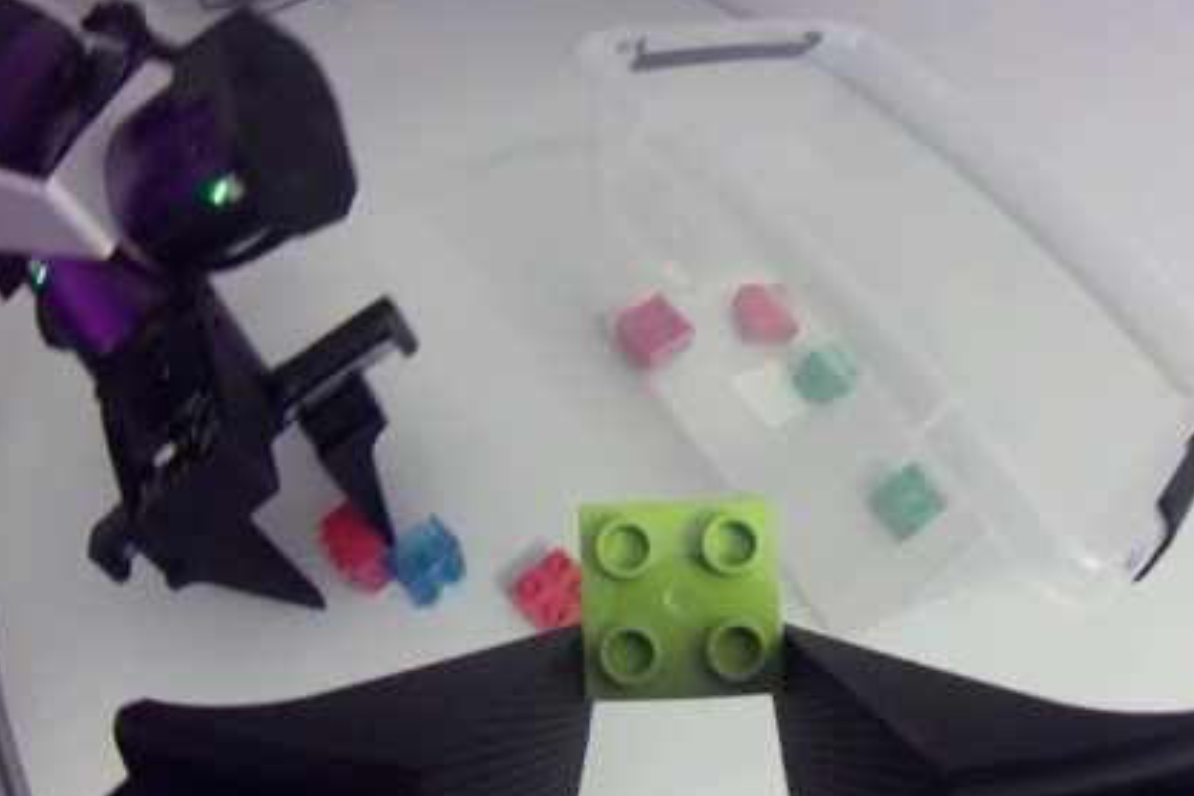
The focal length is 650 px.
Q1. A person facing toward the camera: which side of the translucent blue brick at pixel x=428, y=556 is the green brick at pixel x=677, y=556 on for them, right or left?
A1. left

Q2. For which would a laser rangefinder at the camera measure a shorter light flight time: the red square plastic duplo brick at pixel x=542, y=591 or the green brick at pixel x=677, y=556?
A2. the green brick

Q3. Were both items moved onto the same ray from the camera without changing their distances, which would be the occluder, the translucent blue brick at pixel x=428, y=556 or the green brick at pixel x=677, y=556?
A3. the green brick

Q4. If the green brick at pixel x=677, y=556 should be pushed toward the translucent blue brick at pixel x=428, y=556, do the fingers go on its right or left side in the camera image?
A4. right

